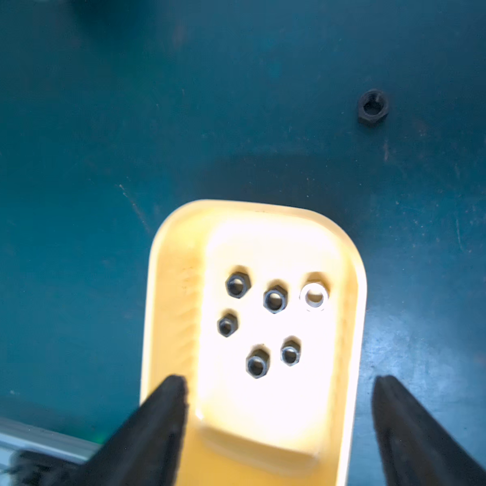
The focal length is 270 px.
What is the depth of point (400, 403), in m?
0.078
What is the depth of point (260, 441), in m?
0.265
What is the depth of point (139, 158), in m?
0.288
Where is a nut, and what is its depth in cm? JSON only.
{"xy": [372, 103], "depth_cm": 22.8}
